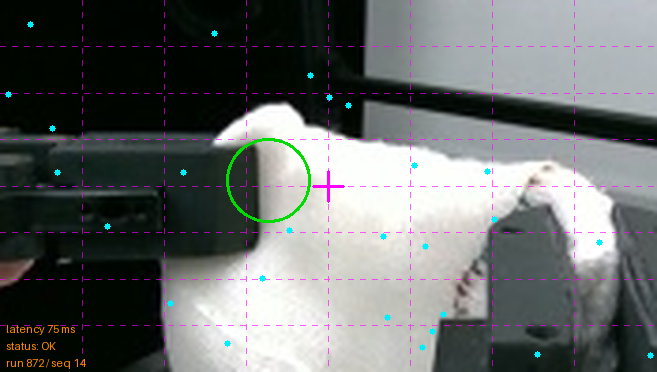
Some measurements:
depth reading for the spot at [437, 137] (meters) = 1.89
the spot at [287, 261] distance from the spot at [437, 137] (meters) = 1.73
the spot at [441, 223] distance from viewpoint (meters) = 0.14
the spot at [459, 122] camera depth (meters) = 1.82
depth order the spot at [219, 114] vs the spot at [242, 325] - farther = spot at [219, 114]
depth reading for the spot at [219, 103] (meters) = 1.71
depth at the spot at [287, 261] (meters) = 0.18
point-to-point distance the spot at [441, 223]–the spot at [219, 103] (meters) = 1.59
